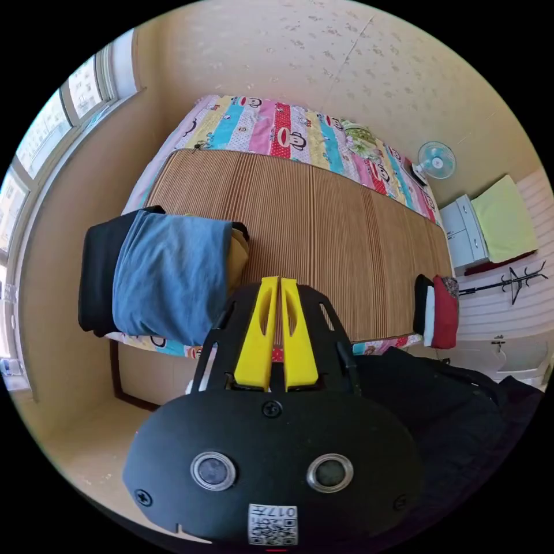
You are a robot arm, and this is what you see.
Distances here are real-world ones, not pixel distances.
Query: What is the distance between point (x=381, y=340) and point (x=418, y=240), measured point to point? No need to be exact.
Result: 74 cm
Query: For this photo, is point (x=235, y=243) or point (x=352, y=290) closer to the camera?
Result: point (x=235, y=243)
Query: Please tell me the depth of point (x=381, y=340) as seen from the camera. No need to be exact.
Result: 65 cm
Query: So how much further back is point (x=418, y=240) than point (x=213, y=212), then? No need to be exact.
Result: 26 cm
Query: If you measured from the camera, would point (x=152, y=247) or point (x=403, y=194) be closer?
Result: point (x=152, y=247)
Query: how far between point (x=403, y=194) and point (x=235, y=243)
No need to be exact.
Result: 125 cm
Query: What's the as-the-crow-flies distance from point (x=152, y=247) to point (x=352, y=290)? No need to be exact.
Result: 72 cm
